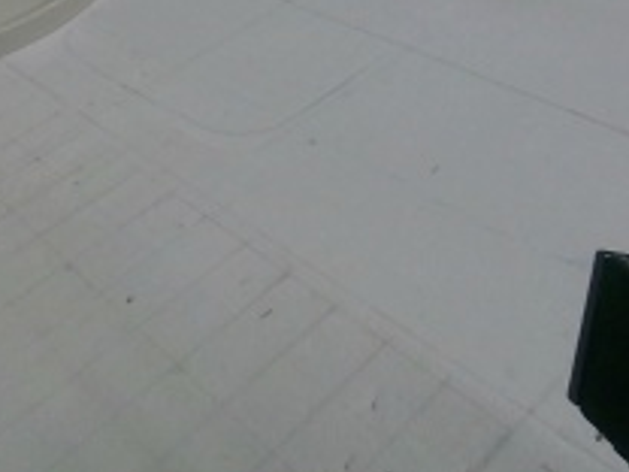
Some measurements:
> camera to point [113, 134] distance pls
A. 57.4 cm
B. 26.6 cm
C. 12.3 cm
B.
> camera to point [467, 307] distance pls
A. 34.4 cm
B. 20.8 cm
B.
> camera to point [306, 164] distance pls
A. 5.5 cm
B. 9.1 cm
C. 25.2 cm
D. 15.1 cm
C.
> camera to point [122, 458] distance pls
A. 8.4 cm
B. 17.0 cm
B.
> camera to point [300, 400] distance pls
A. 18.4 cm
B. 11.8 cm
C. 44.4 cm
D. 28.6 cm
A.
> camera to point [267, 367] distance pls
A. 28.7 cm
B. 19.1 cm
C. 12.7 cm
B.
